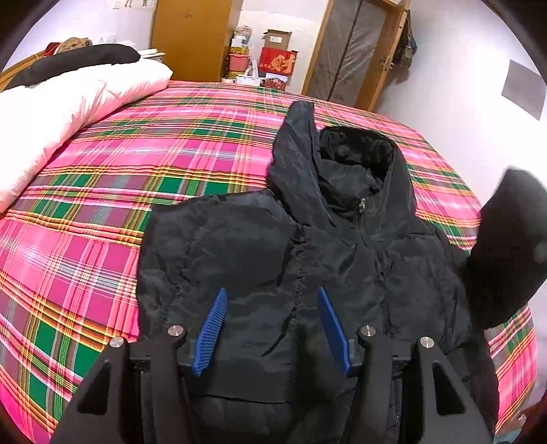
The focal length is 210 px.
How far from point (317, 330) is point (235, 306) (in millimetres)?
68

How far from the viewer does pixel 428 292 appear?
0.183 metres

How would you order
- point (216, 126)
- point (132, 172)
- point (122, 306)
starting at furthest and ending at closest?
1. point (216, 126)
2. point (132, 172)
3. point (122, 306)

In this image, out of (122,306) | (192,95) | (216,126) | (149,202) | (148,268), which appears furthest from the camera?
(192,95)

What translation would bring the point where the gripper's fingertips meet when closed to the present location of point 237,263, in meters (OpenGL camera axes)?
(-0.024, 0.013, -0.026)

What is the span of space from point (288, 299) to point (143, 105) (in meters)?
0.797

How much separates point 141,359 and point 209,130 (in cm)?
48.4

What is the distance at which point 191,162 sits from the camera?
13.24 inches

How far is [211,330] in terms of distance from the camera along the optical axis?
0.089m

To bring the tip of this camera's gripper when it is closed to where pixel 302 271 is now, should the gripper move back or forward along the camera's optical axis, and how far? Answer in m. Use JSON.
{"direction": "forward", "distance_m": 0.037}

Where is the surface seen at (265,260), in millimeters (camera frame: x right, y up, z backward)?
(-4, -20, -162)

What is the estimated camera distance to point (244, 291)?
151 mm

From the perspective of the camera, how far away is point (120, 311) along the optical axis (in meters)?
0.164

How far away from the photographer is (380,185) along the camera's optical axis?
12.74 inches

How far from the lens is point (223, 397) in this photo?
0.111 m

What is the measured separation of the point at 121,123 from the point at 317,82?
2708 millimetres

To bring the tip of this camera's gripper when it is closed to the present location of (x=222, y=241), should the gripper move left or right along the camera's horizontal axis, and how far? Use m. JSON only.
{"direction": "left", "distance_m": 0.037}

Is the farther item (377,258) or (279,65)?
(279,65)

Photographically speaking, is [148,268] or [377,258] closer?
[148,268]

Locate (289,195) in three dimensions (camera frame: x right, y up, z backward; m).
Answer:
(0.023, 0.047, -0.251)

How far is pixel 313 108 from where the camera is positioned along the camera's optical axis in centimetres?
32.0

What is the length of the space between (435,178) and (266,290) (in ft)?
2.338

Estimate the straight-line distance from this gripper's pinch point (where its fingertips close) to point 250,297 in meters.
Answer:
0.028

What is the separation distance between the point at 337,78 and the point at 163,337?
318.4 centimetres

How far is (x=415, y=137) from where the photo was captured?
2.467ft

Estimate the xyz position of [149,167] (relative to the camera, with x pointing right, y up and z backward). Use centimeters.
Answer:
(-21.1, 11.7, -30.9)

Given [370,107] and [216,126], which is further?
[370,107]
